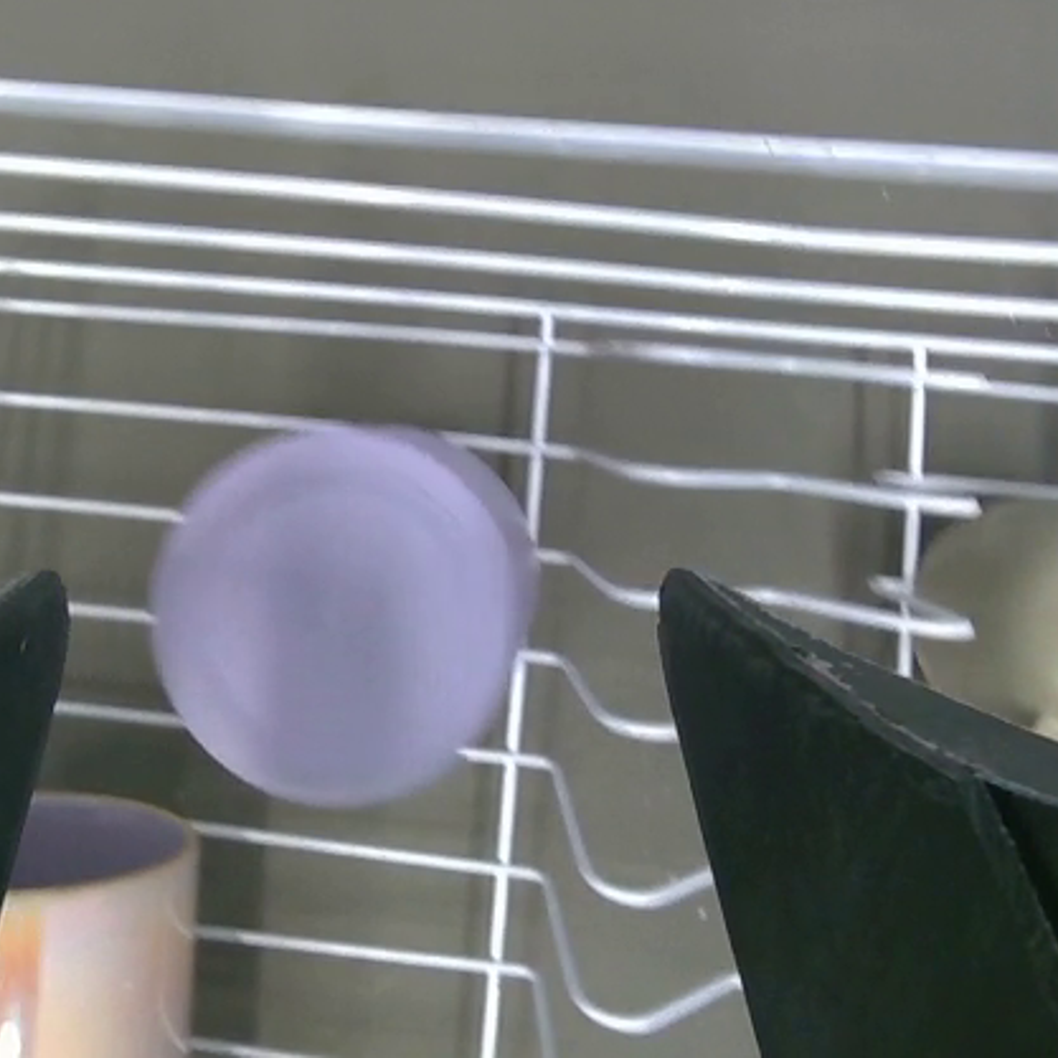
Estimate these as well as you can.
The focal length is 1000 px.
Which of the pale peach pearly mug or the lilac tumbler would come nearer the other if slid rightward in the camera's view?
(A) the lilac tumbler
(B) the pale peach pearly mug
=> (B) the pale peach pearly mug
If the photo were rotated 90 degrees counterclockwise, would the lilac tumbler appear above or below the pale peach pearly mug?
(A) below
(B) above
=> (B) above
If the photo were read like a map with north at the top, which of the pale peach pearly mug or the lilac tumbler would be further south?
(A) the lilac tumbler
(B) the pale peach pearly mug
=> (B) the pale peach pearly mug
